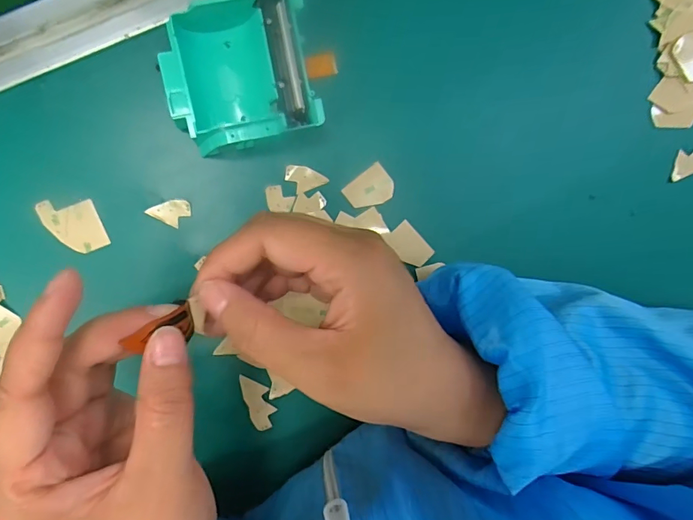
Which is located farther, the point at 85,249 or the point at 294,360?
the point at 85,249

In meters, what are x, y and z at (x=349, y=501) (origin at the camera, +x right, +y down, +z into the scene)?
(0.001, 0.107, 0.195)

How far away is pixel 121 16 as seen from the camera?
0.806 feet

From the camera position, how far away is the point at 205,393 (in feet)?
0.89

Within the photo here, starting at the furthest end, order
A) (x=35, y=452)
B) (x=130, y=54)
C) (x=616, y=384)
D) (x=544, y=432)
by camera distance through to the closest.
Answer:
(x=130, y=54), (x=616, y=384), (x=544, y=432), (x=35, y=452)

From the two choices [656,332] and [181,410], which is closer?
[181,410]

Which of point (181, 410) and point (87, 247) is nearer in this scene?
point (181, 410)

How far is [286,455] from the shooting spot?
0.930 feet

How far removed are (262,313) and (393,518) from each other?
10.2cm

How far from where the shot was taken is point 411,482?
19.8 centimetres

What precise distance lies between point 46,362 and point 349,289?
11.1cm

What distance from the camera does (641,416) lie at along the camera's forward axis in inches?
8.55

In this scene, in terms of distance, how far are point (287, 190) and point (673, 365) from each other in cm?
22.3

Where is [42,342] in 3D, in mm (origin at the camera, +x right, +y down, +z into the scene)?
(-105, 29, 142)

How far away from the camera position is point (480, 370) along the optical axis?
0.635 feet

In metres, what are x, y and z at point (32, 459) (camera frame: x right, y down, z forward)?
(-0.112, 0.071, 0.146)

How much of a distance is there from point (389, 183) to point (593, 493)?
0.19m

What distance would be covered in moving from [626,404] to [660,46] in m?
0.23

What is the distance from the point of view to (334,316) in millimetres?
175

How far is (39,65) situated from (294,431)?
27.2 cm

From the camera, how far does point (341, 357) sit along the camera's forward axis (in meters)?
0.17

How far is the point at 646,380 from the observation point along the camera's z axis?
227 millimetres

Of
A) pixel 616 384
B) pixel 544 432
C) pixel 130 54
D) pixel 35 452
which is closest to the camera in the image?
pixel 35 452
